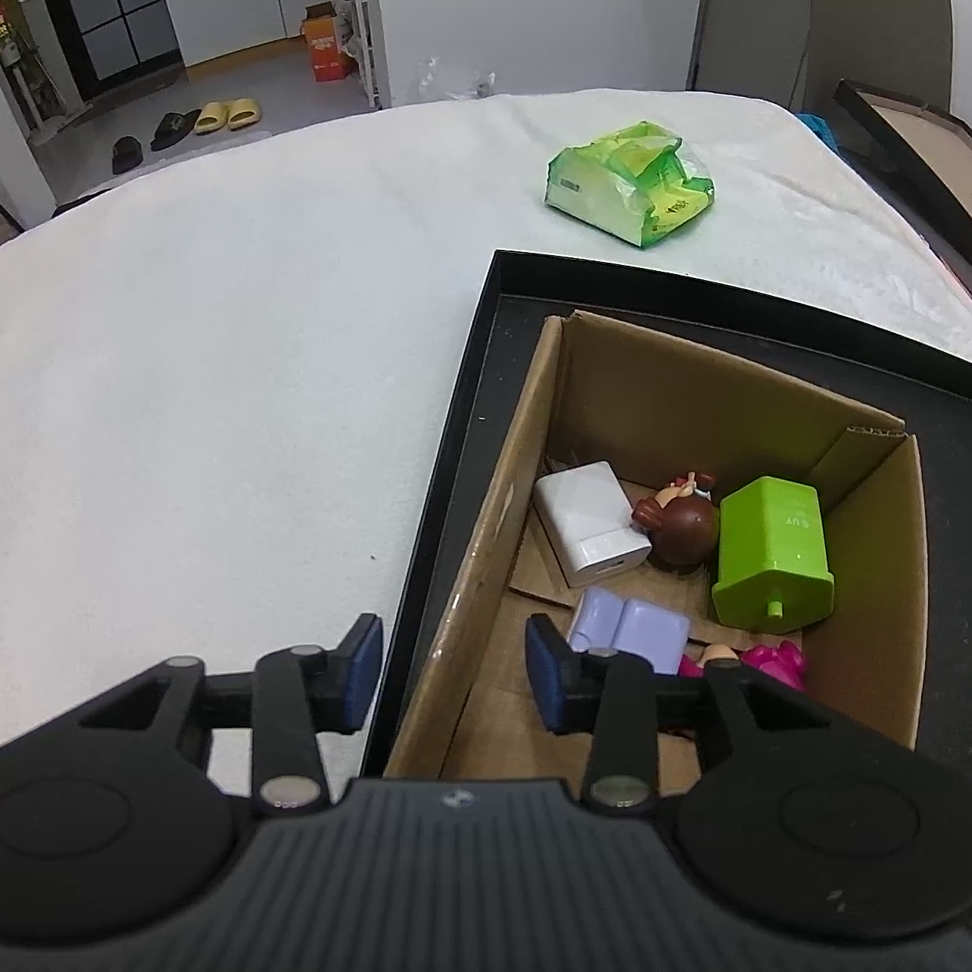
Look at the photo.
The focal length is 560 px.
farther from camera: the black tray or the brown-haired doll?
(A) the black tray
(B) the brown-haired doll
A
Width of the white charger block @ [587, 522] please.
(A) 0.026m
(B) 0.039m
B
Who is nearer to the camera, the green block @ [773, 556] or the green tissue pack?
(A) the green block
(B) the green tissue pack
A
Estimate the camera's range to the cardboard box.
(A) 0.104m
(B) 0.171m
B
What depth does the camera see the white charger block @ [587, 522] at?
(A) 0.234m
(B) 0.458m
A
